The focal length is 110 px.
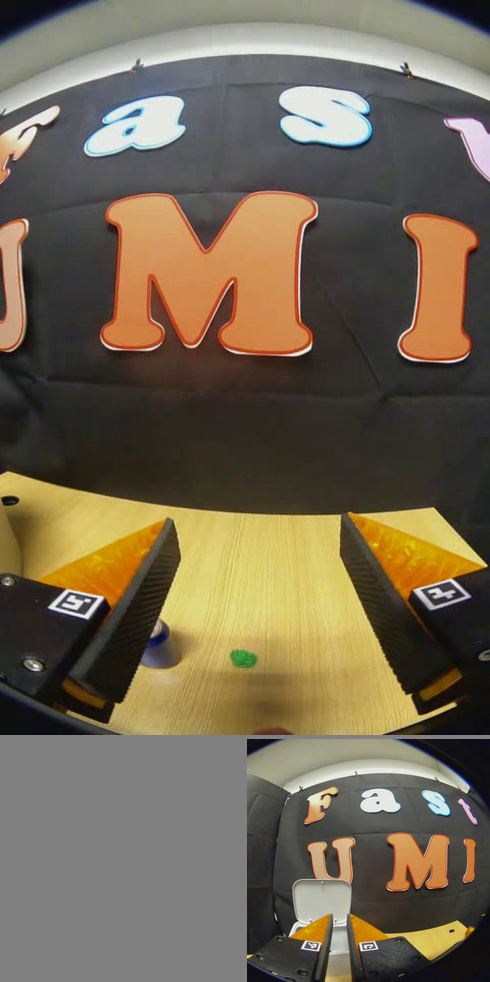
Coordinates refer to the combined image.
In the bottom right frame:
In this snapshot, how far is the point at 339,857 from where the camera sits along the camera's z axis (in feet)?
1.878

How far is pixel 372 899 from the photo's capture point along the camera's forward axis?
564mm

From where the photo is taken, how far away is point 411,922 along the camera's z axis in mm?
564

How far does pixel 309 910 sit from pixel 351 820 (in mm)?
589

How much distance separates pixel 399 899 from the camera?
557mm

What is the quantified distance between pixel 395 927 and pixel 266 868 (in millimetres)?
1015

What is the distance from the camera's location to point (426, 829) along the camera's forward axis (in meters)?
0.554

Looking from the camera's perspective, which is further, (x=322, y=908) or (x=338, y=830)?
(x=338, y=830)

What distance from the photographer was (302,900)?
285 mm

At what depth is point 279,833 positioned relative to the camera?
2.065 feet

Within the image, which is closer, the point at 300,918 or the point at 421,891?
the point at 300,918

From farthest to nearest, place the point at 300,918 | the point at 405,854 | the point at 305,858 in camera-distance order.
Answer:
the point at 305,858 > the point at 405,854 > the point at 300,918

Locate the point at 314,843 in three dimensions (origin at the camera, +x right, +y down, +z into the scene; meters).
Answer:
(-0.342, -0.123, 0.621)

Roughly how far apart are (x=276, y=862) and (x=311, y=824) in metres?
0.432

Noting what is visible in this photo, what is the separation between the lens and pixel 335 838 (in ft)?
1.995

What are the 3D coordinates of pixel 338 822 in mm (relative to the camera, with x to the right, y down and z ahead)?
(-182, -283, 637)

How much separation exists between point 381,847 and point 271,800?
1.055 m
